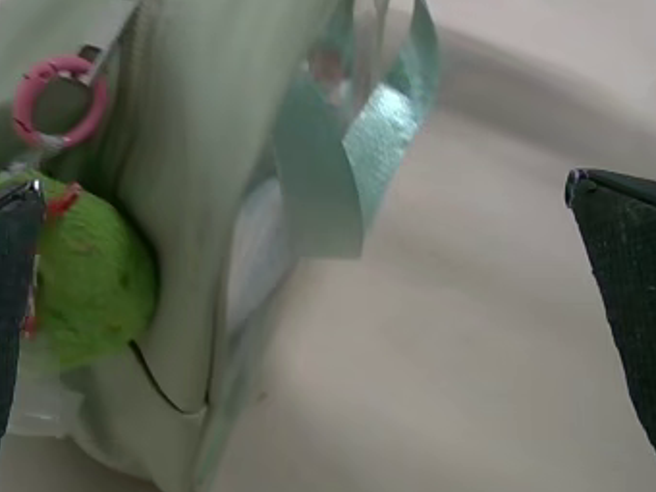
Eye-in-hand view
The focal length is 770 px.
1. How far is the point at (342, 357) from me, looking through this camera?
Around 0.298 metres
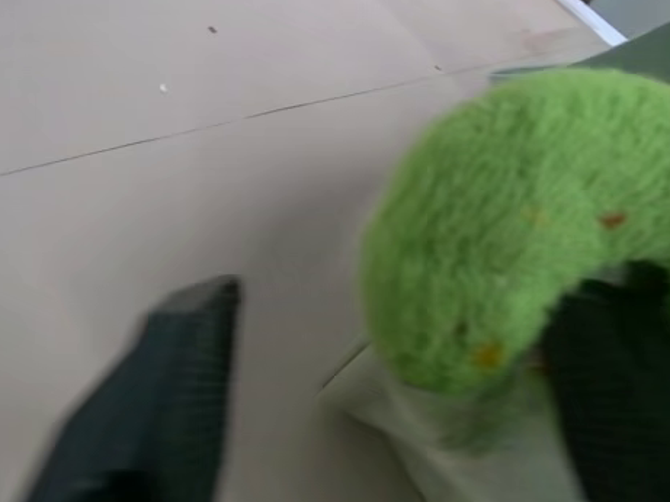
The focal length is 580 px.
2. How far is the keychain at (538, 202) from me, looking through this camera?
Around 0.069 metres
